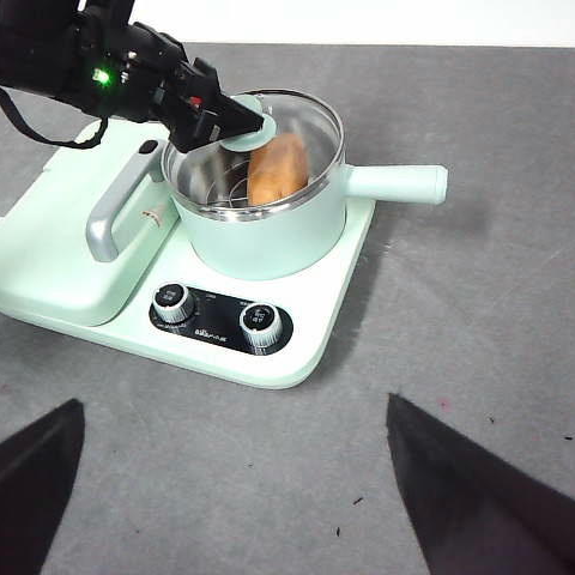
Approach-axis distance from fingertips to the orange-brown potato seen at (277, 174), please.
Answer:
35.4 centimeters.
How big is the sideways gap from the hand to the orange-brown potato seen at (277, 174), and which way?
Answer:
3.6 centimeters right.
